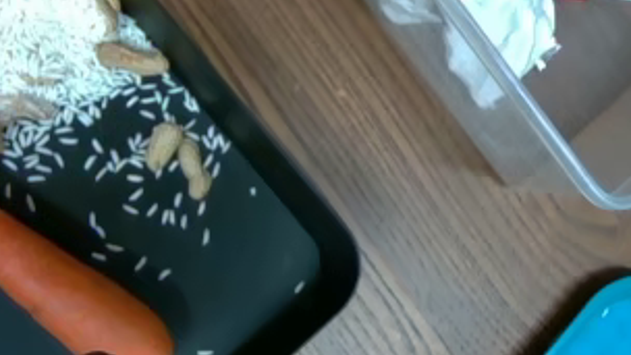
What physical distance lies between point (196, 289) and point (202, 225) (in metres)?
0.029

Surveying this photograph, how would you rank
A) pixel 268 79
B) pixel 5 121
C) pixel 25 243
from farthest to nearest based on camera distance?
pixel 268 79 → pixel 5 121 → pixel 25 243

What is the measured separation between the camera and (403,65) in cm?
34.9

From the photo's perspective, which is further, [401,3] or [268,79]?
[268,79]

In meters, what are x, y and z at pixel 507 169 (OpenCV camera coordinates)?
(0.100, -0.004, 0.341)

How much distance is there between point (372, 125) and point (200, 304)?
4.62 inches

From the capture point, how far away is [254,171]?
0.330 meters

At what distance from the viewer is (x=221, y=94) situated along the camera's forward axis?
0.319 meters

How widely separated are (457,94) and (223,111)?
112 mm

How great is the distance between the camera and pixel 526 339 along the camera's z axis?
0.351m

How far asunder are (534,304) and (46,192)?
9.52 inches

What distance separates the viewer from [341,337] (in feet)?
1.100

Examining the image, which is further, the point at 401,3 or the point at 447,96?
the point at 447,96

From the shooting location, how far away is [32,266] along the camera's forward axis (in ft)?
0.952

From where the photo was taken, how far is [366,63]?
345 mm

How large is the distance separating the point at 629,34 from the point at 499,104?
140mm

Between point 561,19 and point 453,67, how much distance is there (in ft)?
0.333

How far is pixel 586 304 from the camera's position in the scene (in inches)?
13.63

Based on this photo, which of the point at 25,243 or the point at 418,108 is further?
the point at 418,108

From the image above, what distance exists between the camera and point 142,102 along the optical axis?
0.324 meters

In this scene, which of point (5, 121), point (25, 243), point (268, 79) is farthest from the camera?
point (268, 79)

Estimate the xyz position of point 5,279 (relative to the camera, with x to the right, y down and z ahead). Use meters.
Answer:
(-0.118, 0.039, 0.291)

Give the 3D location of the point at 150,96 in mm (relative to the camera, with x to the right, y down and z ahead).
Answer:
(-72, -37, 324)
